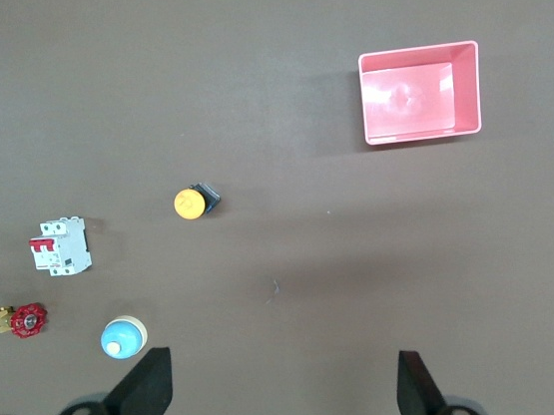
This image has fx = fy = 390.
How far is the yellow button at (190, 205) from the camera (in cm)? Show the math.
Physical size ≈ 3.9 cm
Opposite edges: (178, 193), (200, 215)
Apparent size = √((200 - 178)² + (215 - 193)²) = 31 px
Depth = focal length · physical size / apparent size = 390 · 3.9 / 31 = 49.1 cm
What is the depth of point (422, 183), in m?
0.559
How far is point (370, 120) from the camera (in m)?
0.543
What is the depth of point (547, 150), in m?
0.549
